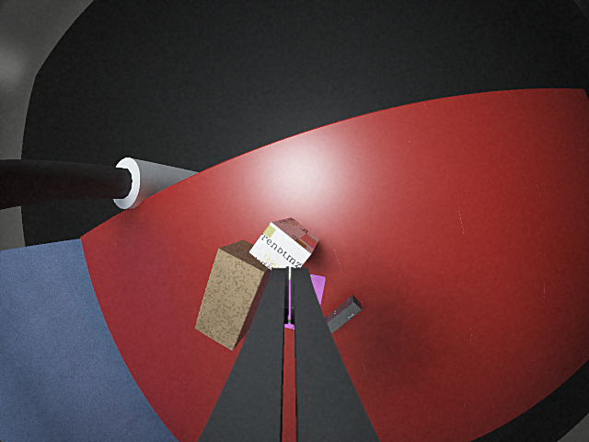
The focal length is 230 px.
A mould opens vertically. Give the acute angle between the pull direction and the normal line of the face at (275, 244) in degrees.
0 deg.

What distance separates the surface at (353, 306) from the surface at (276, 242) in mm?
135 mm.

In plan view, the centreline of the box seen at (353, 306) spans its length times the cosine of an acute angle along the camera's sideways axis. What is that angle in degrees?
46 deg.

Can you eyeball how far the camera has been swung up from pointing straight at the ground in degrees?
11 deg.

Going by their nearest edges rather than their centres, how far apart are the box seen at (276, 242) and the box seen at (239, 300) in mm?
16 mm.

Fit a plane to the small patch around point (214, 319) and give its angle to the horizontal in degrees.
0 deg.

